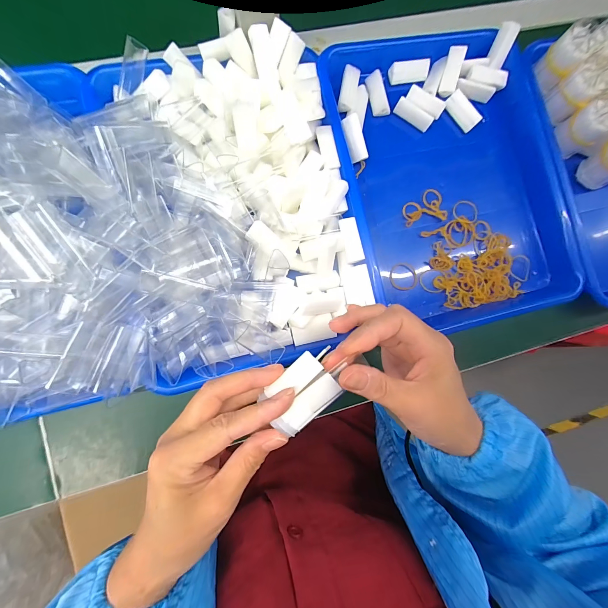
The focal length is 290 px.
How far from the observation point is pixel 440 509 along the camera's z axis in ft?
0.728

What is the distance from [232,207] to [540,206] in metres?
0.358

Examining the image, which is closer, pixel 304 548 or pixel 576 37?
pixel 304 548

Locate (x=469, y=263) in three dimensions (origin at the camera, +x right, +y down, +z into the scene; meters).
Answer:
(0.190, -0.047, 0.327)

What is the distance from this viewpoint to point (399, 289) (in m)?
0.321

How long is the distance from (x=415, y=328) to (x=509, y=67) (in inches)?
14.45

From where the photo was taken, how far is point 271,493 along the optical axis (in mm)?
270

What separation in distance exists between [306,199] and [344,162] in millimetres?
65

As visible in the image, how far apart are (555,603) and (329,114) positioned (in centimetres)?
43.1

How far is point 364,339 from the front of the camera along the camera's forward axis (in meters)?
0.200

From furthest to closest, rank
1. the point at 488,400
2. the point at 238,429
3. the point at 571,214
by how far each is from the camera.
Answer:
the point at 571,214 > the point at 488,400 > the point at 238,429

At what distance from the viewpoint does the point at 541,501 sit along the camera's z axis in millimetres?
215

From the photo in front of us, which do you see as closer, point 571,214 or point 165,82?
point 165,82

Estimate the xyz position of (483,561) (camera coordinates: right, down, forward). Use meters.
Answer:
(0.145, 0.208, 0.231)

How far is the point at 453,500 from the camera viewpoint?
0.254 m

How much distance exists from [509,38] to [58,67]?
1.576 feet

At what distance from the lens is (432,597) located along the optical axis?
177mm

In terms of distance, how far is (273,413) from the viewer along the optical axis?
0.612 feet

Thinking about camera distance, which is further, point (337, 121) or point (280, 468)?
point (280, 468)

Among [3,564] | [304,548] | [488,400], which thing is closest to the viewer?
[304,548]

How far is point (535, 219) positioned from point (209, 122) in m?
0.390

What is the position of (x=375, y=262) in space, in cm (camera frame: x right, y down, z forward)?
(7.5, -4.3, 30.0)

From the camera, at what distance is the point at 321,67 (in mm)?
303
